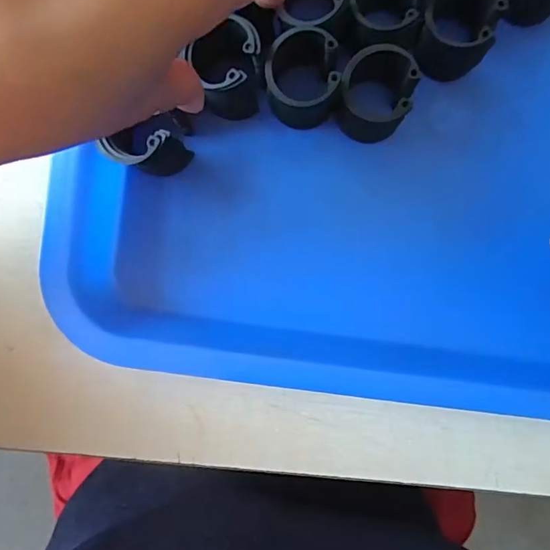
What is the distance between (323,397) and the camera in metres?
0.26

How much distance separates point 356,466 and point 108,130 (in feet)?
0.72

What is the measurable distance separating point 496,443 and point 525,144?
170 millimetres

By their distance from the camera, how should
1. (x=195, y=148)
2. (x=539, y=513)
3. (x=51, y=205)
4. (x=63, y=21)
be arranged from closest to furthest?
1. (x=63, y=21)
2. (x=51, y=205)
3. (x=195, y=148)
4. (x=539, y=513)

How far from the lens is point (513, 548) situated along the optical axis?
1040 millimetres

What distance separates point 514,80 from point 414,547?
254 mm

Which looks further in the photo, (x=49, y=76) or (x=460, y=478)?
(x=460, y=478)

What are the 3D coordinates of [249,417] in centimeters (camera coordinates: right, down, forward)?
(-1.5, 8.1, 25.8)

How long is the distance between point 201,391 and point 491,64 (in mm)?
240

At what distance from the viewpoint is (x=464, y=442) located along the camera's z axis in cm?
26.6

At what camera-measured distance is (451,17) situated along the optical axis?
244mm

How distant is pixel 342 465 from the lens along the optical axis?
10.27 inches

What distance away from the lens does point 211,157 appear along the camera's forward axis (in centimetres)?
24.9

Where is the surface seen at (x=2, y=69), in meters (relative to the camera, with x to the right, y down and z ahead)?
(-0.061, -0.046, 0.102)

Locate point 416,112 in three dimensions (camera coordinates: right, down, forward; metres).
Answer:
(0.077, -0.088, 0.250)

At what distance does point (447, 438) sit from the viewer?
0.26 meters

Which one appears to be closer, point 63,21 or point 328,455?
point 63,21

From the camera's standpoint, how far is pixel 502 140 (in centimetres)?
25.2

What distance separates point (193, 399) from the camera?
0.833ft

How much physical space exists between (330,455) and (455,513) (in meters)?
0.25

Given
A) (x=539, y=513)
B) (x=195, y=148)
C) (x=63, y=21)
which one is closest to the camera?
(x=63, y=21)

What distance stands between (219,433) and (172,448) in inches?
1.05

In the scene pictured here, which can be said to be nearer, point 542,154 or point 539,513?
point 542,154
